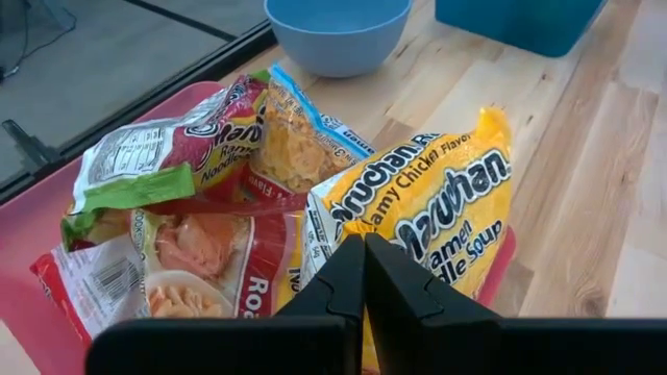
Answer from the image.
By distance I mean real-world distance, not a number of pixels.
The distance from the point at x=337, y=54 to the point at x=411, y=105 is 89 mm.
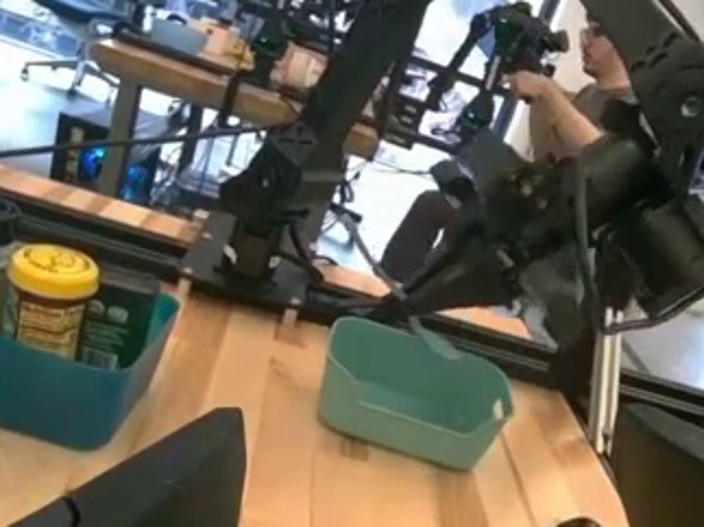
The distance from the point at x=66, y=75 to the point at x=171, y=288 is 4021 mm.
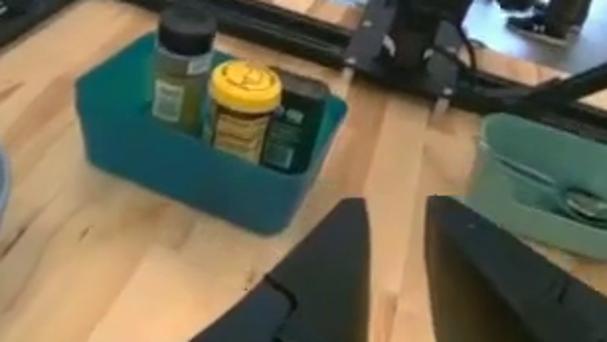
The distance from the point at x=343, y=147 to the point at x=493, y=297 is 526 mm.
